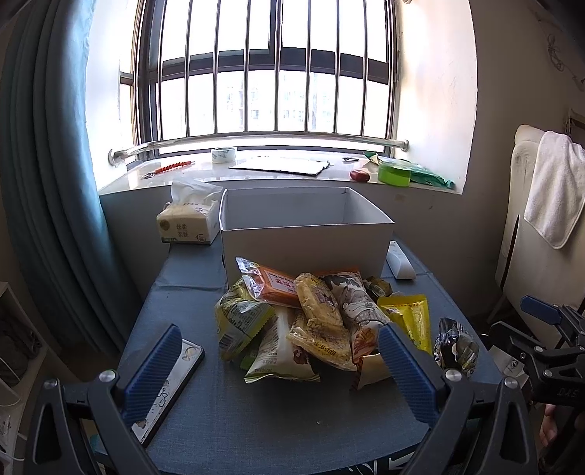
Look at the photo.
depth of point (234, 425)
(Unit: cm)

19.4

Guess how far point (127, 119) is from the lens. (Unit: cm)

73.5

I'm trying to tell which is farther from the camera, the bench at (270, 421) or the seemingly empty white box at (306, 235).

seemingly empty white box

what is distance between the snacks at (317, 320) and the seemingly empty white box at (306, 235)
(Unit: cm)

14.9

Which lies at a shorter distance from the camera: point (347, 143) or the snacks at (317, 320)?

snacks at (317, 320)

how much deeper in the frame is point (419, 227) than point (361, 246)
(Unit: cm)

32.3

